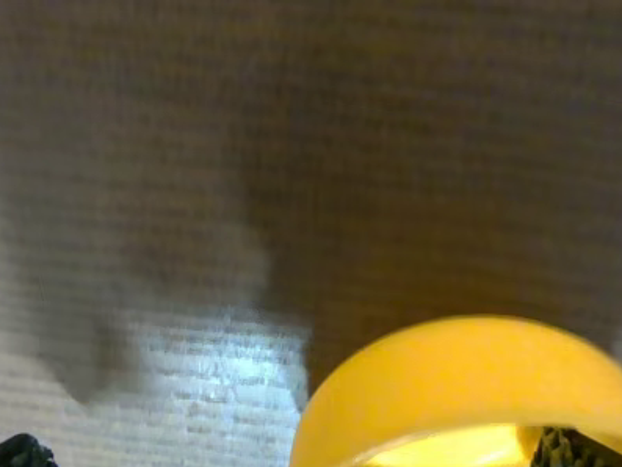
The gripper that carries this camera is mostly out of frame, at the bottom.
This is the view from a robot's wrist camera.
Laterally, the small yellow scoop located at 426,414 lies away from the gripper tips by 18 millimetres right.
